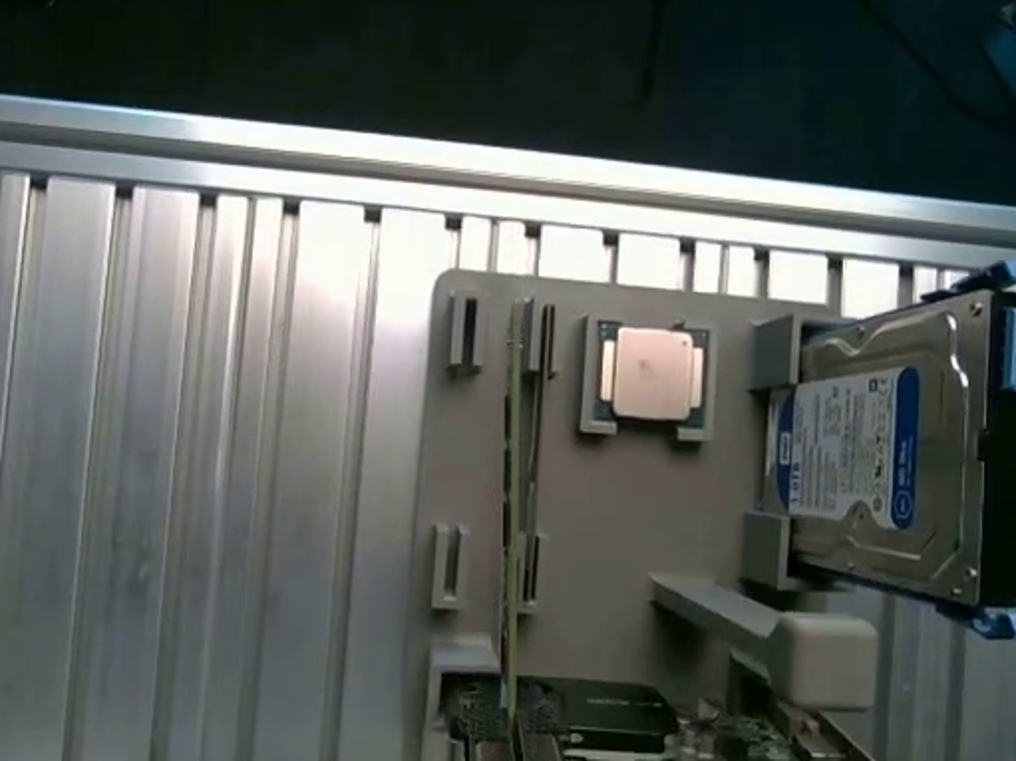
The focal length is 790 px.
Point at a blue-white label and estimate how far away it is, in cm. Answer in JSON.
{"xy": [844, 434], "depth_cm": 31.7}
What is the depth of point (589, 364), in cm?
37.3
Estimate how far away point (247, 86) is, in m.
1.228
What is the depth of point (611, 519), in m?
0.381
